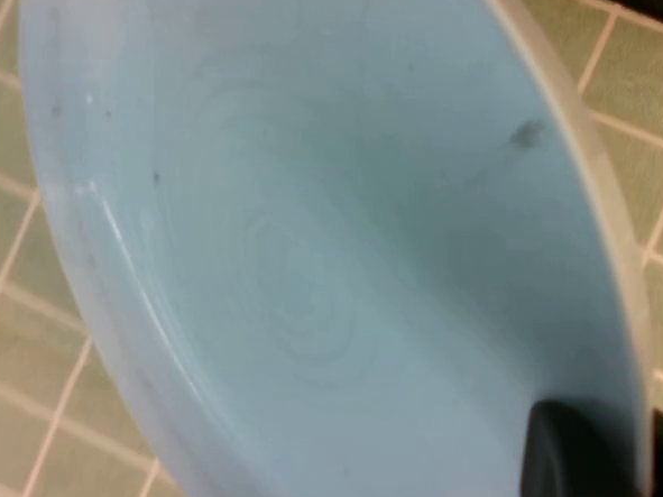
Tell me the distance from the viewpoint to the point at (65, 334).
30.5 centimeters.
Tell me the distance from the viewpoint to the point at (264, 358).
19.3 centimeters.
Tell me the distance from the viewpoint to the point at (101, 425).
30.3 centimeters.
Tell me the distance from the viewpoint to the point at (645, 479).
9.8 centimeters.
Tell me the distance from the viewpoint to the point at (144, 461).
30.1 centimeters.
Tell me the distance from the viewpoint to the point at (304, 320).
18.1 centimeters.
